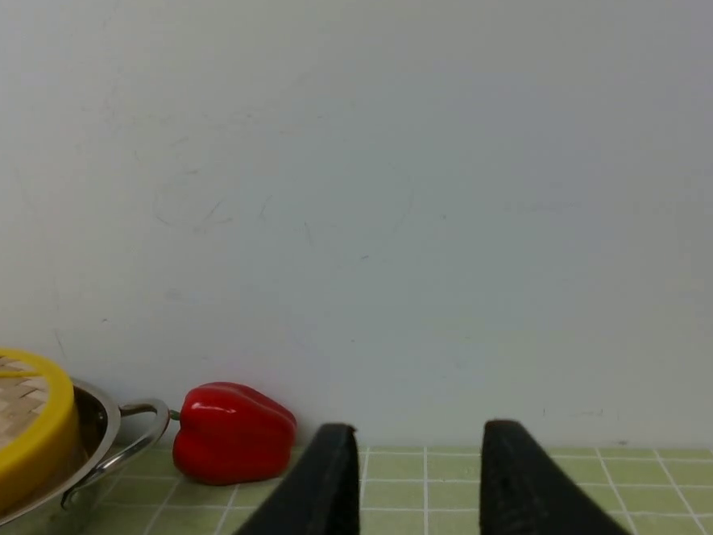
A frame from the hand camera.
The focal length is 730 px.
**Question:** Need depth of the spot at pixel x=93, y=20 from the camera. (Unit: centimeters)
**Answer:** 54.4 centimeters.

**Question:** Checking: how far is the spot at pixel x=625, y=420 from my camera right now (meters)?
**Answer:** 0.609 meters.

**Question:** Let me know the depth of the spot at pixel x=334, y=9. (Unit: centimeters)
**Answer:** 52.7 centimeters.

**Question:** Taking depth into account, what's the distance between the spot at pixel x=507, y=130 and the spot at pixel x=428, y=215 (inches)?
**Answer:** 3.4 inches.

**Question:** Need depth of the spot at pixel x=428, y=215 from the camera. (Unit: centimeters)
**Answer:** 56.9 centimeters.

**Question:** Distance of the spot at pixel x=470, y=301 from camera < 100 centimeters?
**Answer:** Yes.

